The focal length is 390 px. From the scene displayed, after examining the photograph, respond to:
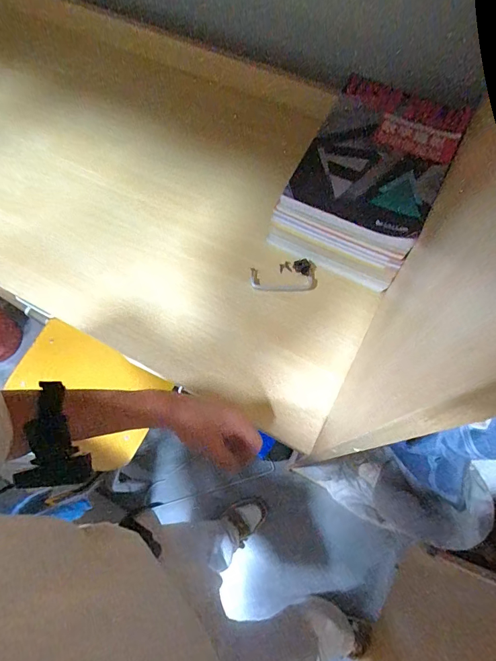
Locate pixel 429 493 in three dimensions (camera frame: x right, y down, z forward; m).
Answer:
(0.426, 0.383, 0.910)

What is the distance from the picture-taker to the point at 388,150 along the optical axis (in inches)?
23.69

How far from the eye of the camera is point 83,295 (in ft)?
2.22

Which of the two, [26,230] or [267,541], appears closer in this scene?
[26,230]

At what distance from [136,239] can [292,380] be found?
389mm

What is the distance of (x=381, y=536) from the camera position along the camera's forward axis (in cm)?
118.2

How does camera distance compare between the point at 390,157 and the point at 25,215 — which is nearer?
the point at 390,157

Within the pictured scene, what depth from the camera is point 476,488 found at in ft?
2.47

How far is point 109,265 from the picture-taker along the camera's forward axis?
0.70 meters

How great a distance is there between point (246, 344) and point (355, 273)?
21.1 cm

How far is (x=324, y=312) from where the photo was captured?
2.058 ft

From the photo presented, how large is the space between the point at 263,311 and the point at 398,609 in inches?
35.87

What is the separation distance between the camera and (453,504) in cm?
82.2

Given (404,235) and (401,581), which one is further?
(401,581)

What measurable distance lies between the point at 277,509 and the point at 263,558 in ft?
0.47

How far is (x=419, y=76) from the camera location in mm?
606

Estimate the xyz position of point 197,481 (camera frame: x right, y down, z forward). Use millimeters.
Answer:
(-164, 489, 1254)

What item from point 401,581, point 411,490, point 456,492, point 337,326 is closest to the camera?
point 337,326

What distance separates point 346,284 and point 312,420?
0.23 meters

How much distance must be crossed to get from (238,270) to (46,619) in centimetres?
52.0

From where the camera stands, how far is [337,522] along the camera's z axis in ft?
3.96

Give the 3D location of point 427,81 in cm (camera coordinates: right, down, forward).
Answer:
(28.0, -38.8, 60.3)

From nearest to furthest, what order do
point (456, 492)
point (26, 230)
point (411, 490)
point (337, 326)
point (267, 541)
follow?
point (337, 326) < point (26, 230) < point (456, 492) < point (411, 490) < point (267, 541)
